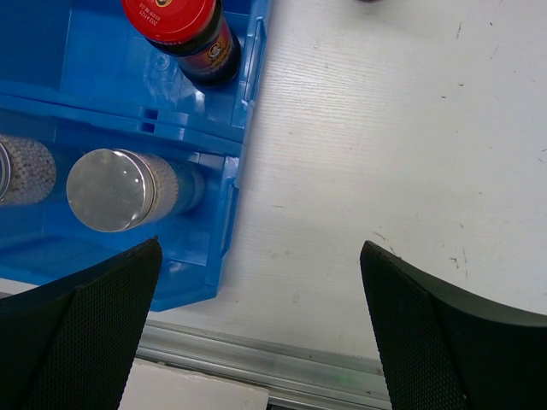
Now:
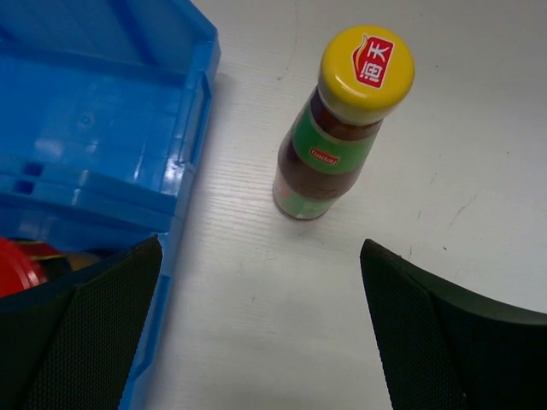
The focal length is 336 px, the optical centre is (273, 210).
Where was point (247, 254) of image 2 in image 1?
[322, 30]
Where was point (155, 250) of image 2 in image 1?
on the gripper
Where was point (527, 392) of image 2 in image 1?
on the gripper
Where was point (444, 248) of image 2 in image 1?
[492, 23]
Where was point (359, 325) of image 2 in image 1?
[411, 87]
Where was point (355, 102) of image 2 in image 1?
out of view
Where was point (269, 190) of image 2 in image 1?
out of view
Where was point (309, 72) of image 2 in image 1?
out of view
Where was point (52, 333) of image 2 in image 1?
on the gripper
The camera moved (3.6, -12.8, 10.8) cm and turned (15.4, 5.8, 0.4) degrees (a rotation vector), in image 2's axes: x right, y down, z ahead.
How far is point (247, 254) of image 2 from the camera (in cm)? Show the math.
Match in image 1: (322, 30)
Lens distortion: small
Without the rotation = (322, 30) rotated by (-15.4, -5.8, -0.4) degrees = (284, 135)
Parallax in y = 135 - 254 = -119 px
Pixels from centre = 135 - 210 = -75 px
Depth = (focal length * move down - pixels from centre * move ahead) / parallax = (336 * (-12.8) - (-75) * 10.8) / (-119) = (-4300.8 - (-810)) / (-119) = -3490.8 / (-119) = 29.3 cm
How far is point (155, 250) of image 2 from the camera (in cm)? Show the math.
Match in image 1: it moves with the camera, so can't triangulate
Depth: about 14.7 cm
